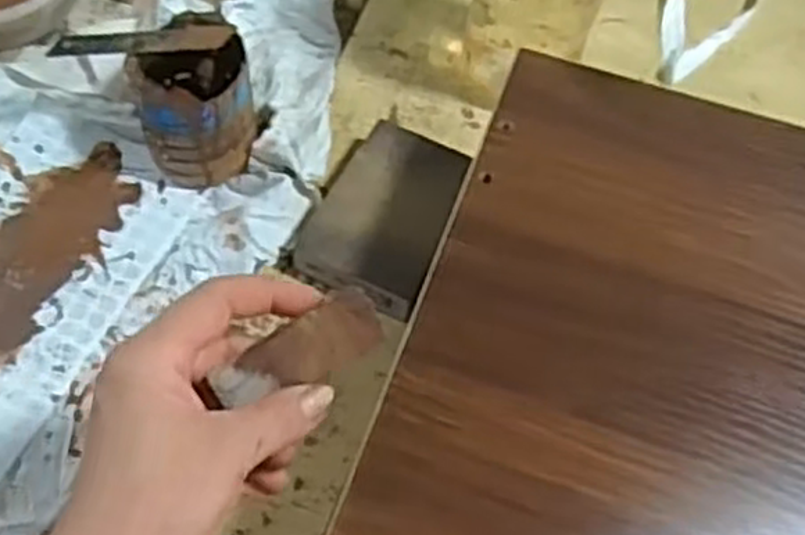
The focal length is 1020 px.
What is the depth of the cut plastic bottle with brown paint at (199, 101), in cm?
58.5
